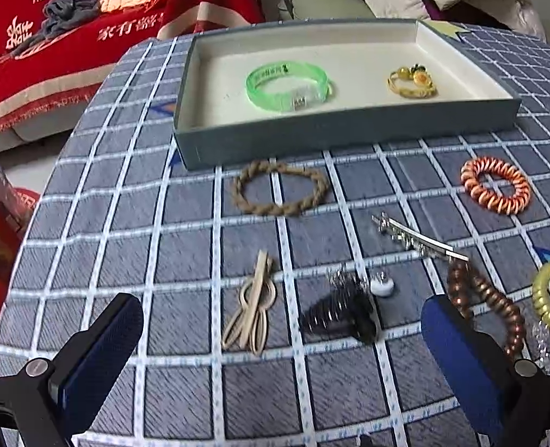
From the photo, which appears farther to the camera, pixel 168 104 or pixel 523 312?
pixel 168 104

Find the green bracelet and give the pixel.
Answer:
(288, 87)

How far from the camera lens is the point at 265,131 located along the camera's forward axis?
21.9 cm

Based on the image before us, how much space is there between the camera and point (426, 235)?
0.609 ft

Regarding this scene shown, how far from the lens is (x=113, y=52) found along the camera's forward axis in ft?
2.797

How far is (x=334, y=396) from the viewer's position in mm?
136

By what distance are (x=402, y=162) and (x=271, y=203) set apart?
3.97 inches

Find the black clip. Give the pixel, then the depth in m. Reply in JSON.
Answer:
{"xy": [340, 309], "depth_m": 0.155}

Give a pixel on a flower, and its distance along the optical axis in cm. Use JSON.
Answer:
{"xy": [412, 83], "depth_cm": 29.3}

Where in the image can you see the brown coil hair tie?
(490, 298)

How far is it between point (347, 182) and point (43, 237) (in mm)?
223

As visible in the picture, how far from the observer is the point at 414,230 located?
0.620ft

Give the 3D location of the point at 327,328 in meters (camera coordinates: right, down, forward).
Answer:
(0.025, 0.051, 0.155)

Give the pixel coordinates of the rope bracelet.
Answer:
[280,188]

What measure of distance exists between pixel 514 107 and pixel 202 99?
11.36 inches

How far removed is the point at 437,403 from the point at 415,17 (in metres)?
0.728

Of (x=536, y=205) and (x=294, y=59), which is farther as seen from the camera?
(x=294, y=59)

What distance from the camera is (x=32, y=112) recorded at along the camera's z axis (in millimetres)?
925

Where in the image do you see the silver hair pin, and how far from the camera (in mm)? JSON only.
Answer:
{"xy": [413, 238], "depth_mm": 181}

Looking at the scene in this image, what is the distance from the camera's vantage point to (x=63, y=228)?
212mm

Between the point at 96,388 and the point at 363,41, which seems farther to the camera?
the point at 363,41

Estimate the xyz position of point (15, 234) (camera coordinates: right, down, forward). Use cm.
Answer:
(-42.9, 2.6, 43.4)

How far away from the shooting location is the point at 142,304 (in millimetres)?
172
